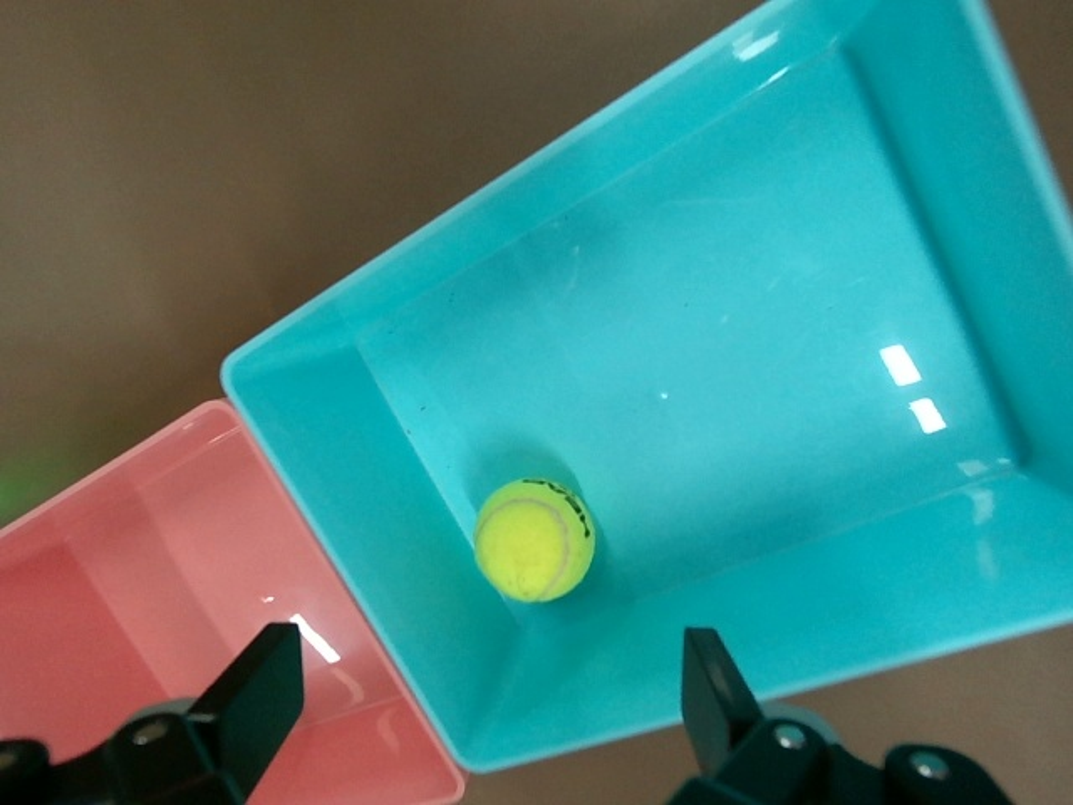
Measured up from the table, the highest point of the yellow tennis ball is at 6.0 cm.
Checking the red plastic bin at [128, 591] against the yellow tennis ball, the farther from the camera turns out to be the red plastic bin.
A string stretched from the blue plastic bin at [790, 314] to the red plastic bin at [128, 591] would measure 51.1 cm.
